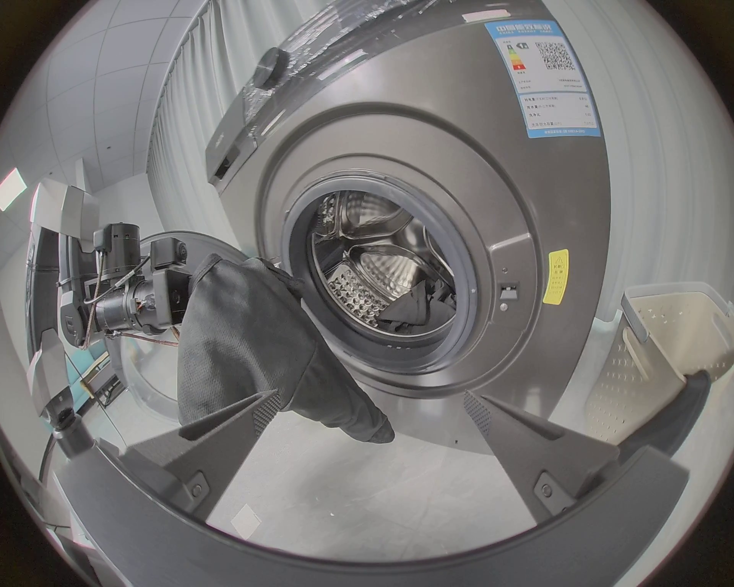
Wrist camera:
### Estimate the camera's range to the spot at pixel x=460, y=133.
12.9 cm

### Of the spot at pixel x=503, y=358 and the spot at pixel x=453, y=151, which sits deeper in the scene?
The spot at pixel x=503, y=358

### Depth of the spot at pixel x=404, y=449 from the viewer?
44.8 cm

